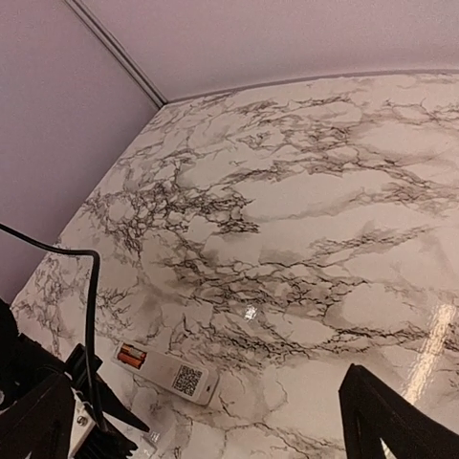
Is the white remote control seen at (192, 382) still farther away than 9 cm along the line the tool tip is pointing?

Yep.

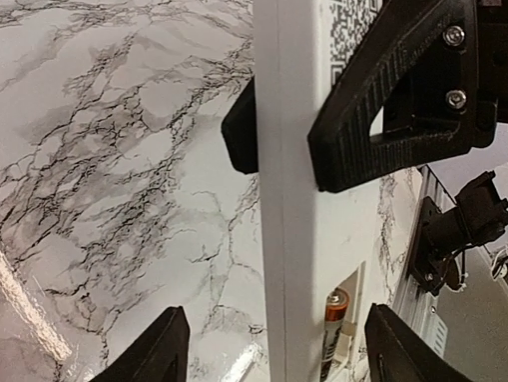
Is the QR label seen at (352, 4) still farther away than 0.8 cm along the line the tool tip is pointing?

Yep.

